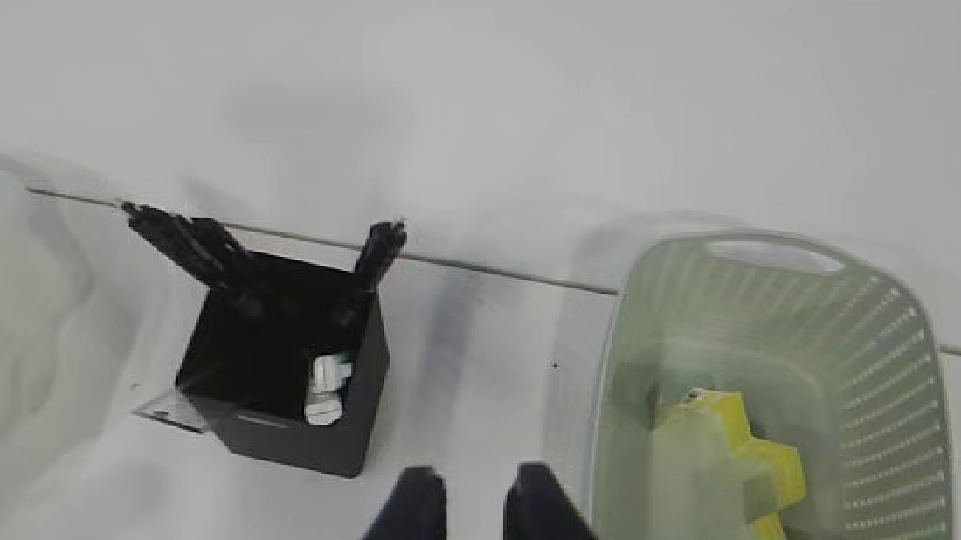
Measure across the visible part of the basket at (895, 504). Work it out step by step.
True size ≈ 16.8 cm
Edge pixels: (591, 477), (951, 477)
Apparent size = 951 − 591 = 360 px
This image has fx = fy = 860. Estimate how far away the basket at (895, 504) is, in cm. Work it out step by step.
Distance = focal length × true size / apparent size = 860 × 16.8 / 360 = 40.1 cm
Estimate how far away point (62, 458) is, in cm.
46.6
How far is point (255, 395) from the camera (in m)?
0.382
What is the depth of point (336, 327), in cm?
41.2
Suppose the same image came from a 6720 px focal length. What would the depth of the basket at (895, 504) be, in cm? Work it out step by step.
Distance = focal length × true size / apparent size = 6720 × 16.8 / 360 = 313.6 cm
